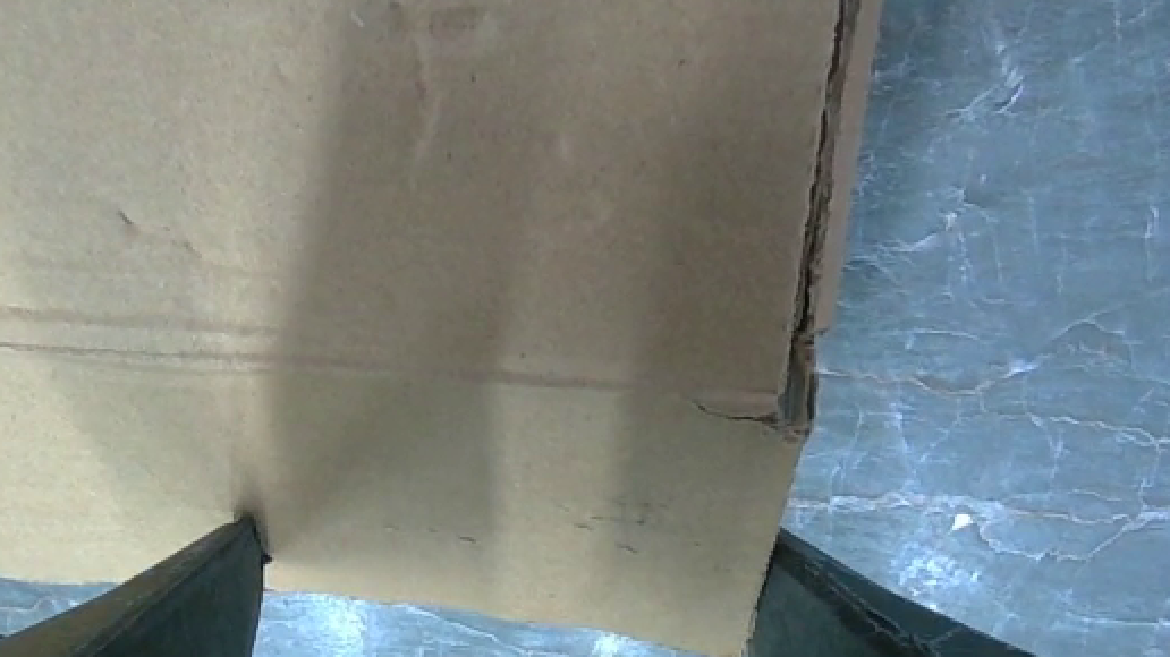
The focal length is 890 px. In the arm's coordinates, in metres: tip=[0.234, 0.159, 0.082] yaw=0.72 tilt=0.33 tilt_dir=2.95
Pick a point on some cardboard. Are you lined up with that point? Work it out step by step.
Cardboard: at (397, 225)
Going straight down, the gripper lands at: (494, 544)
Gap right in the image ~ -0.013 m
Gap up in the image ~ 0.055 m
Image right, in the arm's axes = (cos(yaw), sin(yaw)) = (cos(0.72), sin(0.72)) = (0.752, 0.659)
Image up, in the arm's axes = (-sin(yaw), cos(yaw)) = (-0.659, 0.752)
Move = gap right * image right + gap up * image up = -0.013 * (0.752, 0.659) + 0.055 * (-0.659, 0.752) = (-0.046, 0.033) m
New position = tip + move = (0.234, 0.159) + (-0.046, 0.033) = (0.188, 0.192) m
Length of the move = sqrt((-0.046)**2 + 0.033**2) = 0.057 m
Lined up (within 0.02 m)? 0.057 >= 0.02, so no
